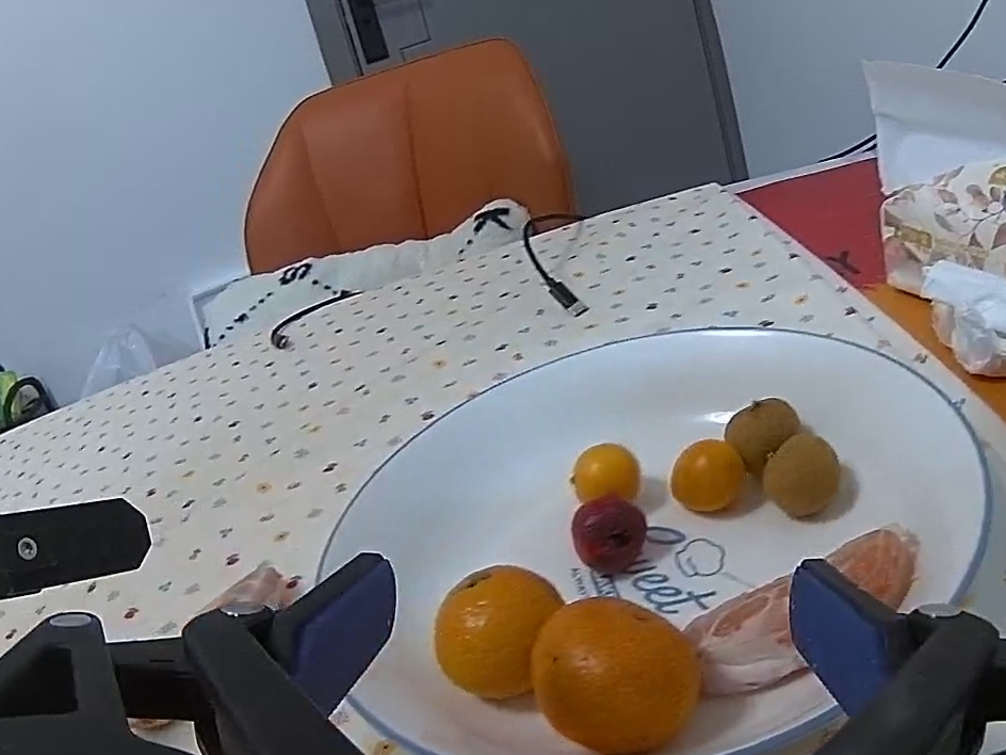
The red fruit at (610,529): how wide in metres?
0.024 m
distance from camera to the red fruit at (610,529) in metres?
0.250 m
